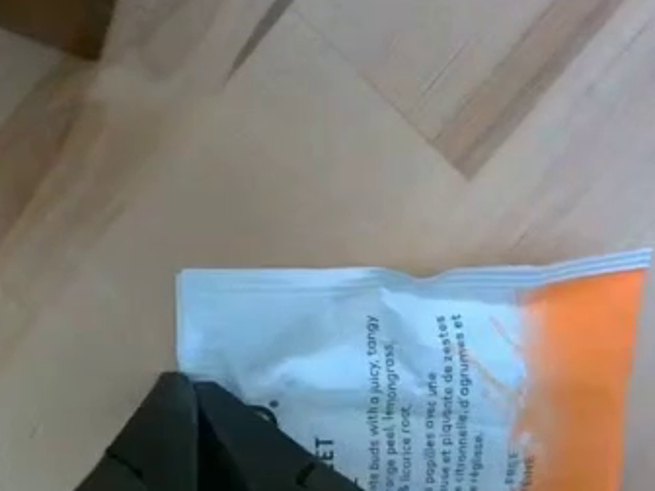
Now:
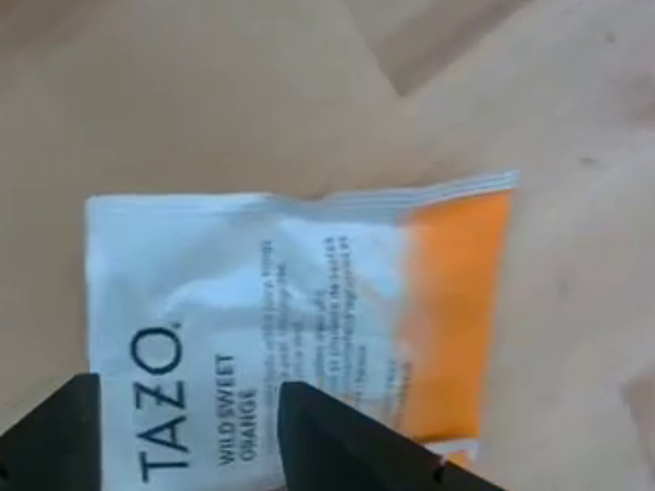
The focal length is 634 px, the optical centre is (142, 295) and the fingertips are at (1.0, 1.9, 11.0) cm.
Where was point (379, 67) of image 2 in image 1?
[440, 156]
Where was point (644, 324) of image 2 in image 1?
out of view
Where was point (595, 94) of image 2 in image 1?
out of view
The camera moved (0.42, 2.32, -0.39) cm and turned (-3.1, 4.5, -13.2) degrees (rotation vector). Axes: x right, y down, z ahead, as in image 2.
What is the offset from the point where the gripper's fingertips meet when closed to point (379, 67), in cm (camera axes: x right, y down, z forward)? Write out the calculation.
In image 1: (440, 156)
Lens distortion: small
With the camera's turn undone = (440, 156) rotated by (3.1, -4.5, 13.2) degrees = (411, 190)
Disparity in y = 190 - 67 = 123 px
Pixels from centre = 190 - 295 = -105 px
Depth = (focal length · move down - pixels from centre · move ahead) / disparity = (634 · 2.32 - (-105) · (-0.39)) / 123 = (1470.88 - 40.95) / 123 = 1429.93 / 123 = 11.6 cm
Right of the camera = (x - centre x) · depth / focal length = (379 - 142) · 11.6 / 634 = 4.3 cm
Down from the camera = (y - centre y) · depth / focal length = (67 - 295) · 11.6 / 634 = -4.2 cm
From the fingertips = (right, down, depth) - fingertips = (4.3, -4.2, 11.6) - (1.0, 1.9, 11.0) = (3.3, -6.1, 0.6) cm
Would closing now pinch that exact spot? no
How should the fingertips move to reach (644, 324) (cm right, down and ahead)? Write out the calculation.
In image 1: out of view, so can't triangulate
Estimated depth ≈ 14.1 cm
Right of the camera = (x - centre x) · depth / focal length = (644 - 142) · 14.1 / 634 = 11.2 cm
Down from the camera = (y - centre y) · depth / focal length = (324 - 295) · 14.1 / 634 = 0.6 cm
From the fingertips = (right, down, depth) - fingertips = (11.2, 0.6, 14.1) - (1.0, 1.9, 11.0) = (10.2, -1.3, 3.1) cm
Would closing now pinch that exact spot? no
